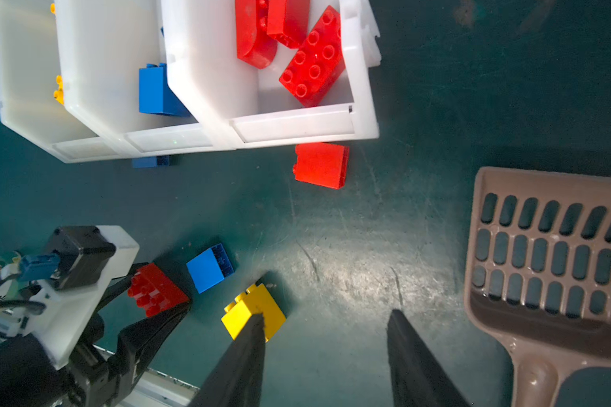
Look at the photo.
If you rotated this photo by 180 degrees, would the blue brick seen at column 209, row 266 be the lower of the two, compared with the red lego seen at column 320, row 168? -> no
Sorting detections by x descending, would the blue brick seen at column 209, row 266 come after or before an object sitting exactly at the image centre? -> after
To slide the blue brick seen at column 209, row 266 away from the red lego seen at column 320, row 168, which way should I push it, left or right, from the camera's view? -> left
